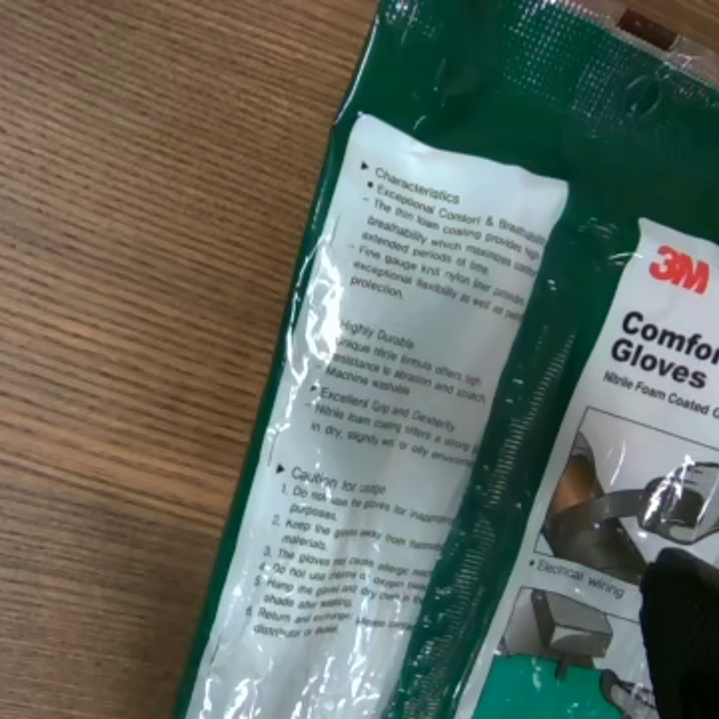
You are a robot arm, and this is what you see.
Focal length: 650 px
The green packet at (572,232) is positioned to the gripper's right.
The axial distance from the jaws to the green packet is 3.1 inches.
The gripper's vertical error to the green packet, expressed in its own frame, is 1.3 inches up.
